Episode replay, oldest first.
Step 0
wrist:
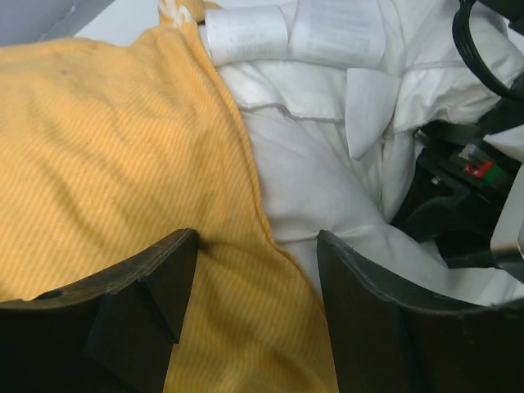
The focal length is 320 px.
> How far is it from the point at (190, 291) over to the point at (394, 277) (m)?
0.083 m
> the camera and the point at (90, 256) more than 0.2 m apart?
no
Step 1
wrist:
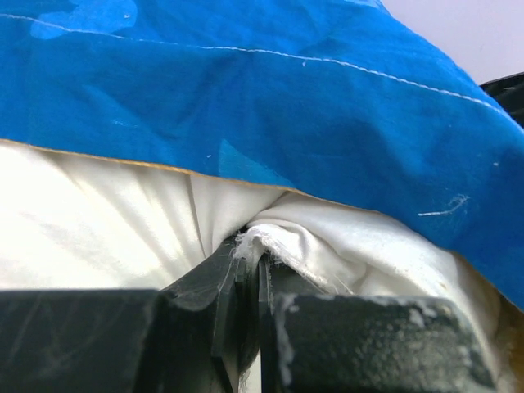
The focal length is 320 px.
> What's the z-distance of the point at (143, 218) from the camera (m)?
0.137 m
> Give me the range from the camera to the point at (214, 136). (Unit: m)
0.124 m
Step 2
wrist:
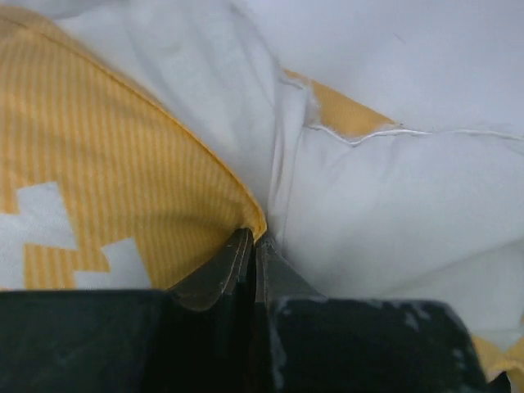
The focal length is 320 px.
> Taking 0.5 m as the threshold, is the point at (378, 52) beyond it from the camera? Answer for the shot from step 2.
no
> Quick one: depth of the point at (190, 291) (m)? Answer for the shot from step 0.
0.135 m
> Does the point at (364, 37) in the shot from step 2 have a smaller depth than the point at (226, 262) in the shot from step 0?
no
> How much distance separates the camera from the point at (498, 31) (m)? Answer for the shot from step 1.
0.553 m
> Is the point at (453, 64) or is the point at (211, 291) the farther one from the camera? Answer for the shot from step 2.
the point at (453, 64)
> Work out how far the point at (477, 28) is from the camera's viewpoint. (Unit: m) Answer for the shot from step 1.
0.567 m
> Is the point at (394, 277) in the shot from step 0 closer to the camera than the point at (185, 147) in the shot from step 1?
yes
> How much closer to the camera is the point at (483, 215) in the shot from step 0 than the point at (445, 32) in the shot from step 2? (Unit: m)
0.186 m
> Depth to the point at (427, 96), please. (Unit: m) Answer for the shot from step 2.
0.296 m
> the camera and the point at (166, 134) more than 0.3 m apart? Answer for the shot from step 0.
no
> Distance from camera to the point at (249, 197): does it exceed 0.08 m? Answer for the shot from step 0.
yes
